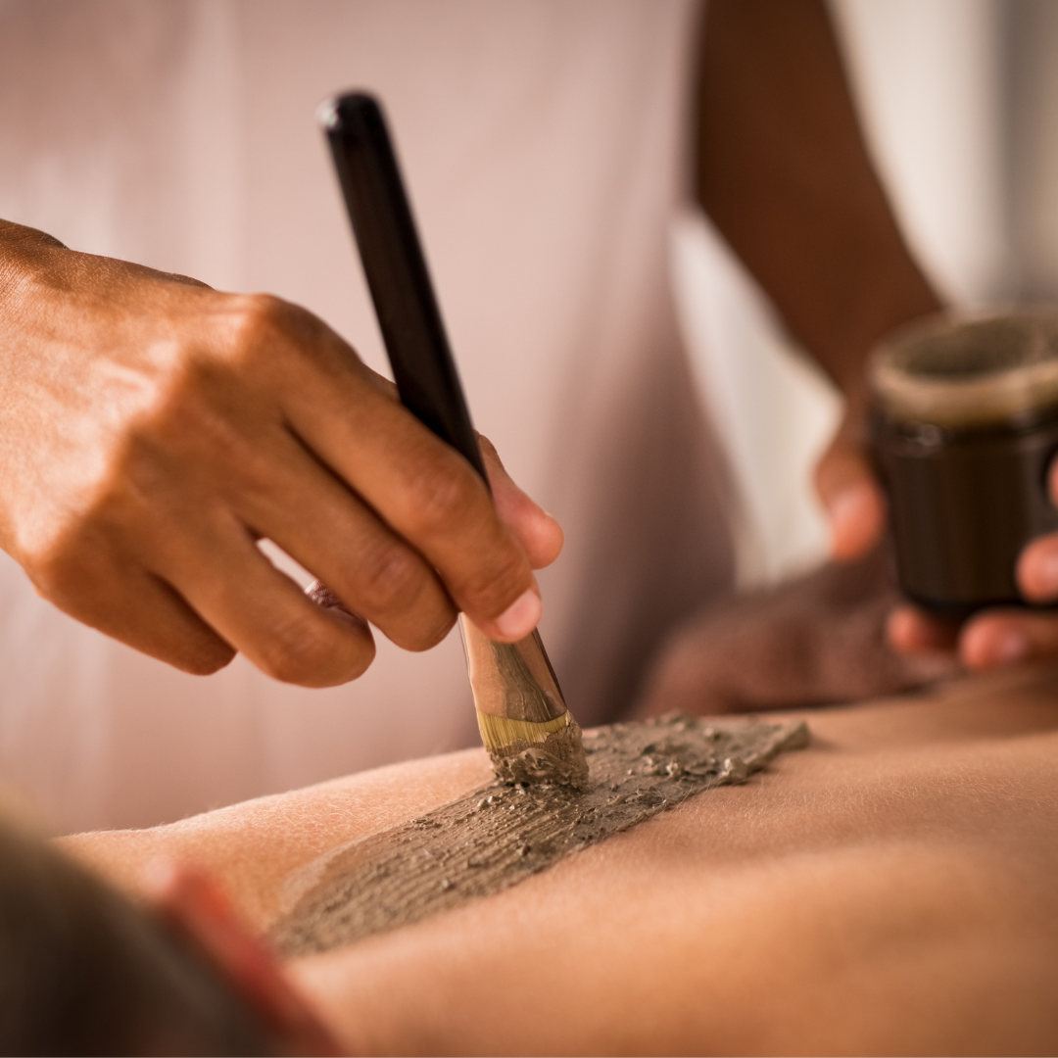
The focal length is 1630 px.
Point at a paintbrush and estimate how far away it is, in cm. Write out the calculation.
Location: (440, 405)
Edge pixels: (345, 97), (546, 780)
Span in the image = sqrt((546 - 345)**2 + (780 - 97)**2) = 712 px
Actual span ~ 16.5 cm
Distance from the camera = focal length * actual span / span in the image = 1630 * 16.5 / 712 = 37.8 cm
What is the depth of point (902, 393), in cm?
53.3
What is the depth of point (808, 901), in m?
0.325
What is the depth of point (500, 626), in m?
0.397
